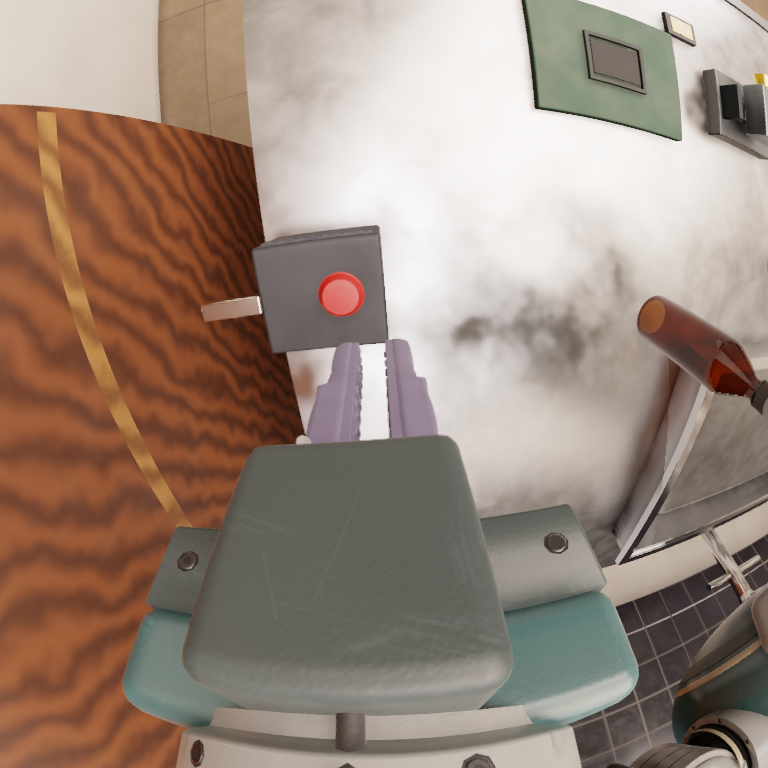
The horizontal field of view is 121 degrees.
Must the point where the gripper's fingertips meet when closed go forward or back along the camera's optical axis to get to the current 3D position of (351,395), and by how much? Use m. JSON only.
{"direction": "back", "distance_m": 0.044}

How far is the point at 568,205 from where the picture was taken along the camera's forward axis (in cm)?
30.0

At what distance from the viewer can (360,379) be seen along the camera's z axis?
0.485ft

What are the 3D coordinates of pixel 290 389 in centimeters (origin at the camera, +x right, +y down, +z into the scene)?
(-20.2, 1.2, 76.7)

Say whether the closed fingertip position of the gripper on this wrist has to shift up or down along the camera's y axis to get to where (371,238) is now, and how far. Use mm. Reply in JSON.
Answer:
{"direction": "up", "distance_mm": 94}

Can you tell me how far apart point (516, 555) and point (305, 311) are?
254 mm

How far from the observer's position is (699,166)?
0.846 feet

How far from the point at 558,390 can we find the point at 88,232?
503mm

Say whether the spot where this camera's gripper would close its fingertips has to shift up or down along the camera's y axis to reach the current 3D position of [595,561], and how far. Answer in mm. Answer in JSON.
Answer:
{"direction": "down", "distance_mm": 43}

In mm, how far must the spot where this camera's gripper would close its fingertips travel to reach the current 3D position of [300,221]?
211

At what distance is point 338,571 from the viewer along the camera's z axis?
1.28 inches

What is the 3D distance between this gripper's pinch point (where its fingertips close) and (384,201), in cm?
20.4

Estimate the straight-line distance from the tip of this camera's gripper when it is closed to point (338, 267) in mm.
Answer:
123

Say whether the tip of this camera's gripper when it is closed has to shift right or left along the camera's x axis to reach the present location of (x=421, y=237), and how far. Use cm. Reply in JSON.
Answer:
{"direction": "right", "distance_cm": 4.0}

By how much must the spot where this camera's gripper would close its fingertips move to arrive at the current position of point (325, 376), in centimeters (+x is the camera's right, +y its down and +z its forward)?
(-5.9, 0.4, 22.4)

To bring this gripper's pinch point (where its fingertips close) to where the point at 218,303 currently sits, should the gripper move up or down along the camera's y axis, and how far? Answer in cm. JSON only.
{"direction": "up", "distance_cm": 5.3}

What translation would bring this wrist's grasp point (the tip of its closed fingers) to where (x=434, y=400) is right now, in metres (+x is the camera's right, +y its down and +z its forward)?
(0.063, 0.031, 0.242)

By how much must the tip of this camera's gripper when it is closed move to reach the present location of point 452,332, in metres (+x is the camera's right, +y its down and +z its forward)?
(0.076, -0.041, 0.201)

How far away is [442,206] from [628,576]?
142.9cm

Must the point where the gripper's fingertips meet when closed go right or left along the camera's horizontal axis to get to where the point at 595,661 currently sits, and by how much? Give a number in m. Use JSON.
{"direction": "right", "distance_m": 0.035}
